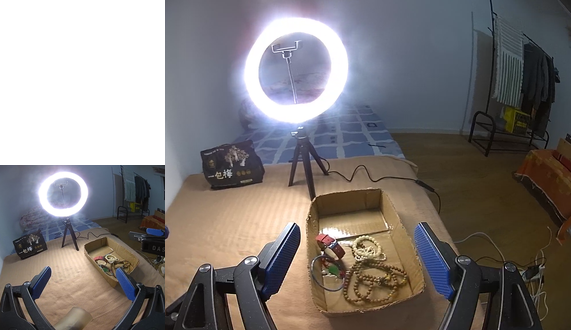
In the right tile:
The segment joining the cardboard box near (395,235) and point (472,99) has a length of 2.02 meters.
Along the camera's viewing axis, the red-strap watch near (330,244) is 0.28 meters out.
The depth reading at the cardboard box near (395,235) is 0.34 meters.
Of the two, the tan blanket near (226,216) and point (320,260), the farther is the tan blanket near (226,216).
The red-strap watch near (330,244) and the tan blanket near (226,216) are 0.37 meters apart.
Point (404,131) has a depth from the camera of 1.88 meters.
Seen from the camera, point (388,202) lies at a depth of 0.38 meters.
